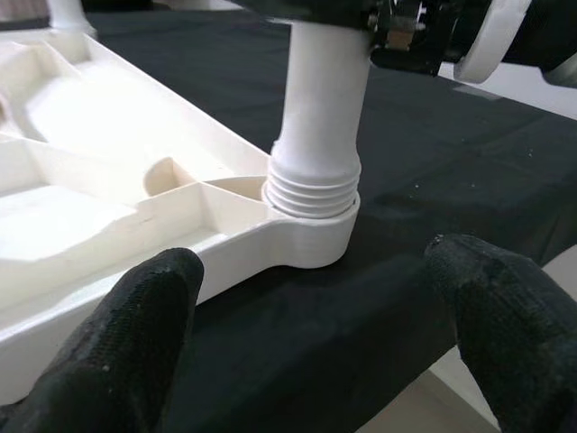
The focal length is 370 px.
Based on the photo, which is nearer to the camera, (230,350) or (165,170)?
(230,350)

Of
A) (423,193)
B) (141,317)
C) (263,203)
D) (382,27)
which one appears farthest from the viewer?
(423,193)

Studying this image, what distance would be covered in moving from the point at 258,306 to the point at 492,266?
0.129m

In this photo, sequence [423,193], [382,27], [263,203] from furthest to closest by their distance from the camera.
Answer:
[423,193]
[263,203]
[382,27]

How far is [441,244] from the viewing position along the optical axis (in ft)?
0.311

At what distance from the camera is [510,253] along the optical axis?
0.260 feet

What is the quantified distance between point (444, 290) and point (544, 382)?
33mm

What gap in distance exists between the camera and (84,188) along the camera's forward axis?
0.247 meters

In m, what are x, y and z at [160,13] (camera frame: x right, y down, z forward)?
(-0.294, -0.456, 0.829)

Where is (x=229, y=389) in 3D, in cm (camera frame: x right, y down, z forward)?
(-2.5, 7.2, 15.3)

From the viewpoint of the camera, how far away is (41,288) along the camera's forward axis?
175 mm

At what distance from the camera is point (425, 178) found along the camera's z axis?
30.1 cm

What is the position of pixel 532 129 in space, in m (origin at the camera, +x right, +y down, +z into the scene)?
(0.267, -0.095, 0.404)

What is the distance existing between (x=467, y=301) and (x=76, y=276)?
17.9cm

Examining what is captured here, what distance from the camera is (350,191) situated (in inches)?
7.64

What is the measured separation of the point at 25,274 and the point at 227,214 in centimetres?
9.9

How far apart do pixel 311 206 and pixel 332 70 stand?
6.6 cm

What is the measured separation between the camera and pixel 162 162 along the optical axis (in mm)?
236

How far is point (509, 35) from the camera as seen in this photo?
0.438 feet

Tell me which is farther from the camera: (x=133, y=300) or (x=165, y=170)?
(x=165, y=170)

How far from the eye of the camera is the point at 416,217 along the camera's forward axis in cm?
25.5

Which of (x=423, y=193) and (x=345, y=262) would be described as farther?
(x=423, y=193)

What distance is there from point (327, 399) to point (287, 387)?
2.5 centimetres
